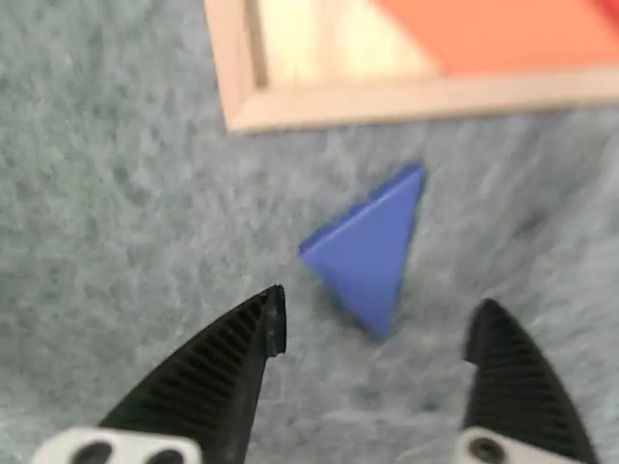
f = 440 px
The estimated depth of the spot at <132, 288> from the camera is 158 millimetres.
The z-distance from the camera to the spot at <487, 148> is 146 millimetres.
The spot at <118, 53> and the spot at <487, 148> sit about 118 millimetres from each other.
